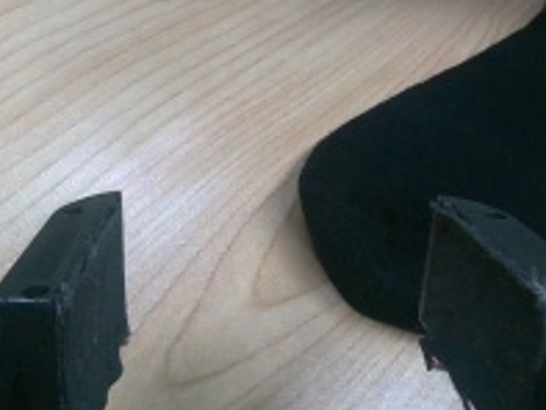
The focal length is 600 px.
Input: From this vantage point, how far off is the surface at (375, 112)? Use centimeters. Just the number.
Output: 18.6
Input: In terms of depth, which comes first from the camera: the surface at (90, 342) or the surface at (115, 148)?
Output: surface at (90, 342)
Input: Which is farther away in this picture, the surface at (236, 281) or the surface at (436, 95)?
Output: surface at (436, 95)
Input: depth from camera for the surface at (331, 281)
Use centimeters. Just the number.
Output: 14.7
